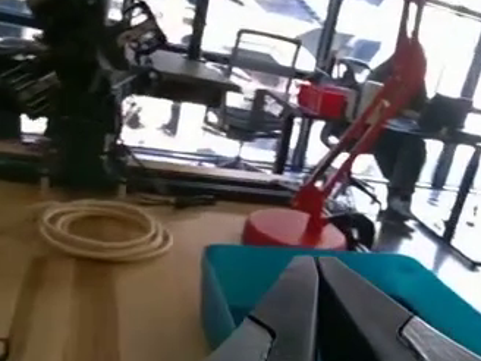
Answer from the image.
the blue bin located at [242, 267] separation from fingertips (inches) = 15.3
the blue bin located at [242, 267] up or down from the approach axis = down
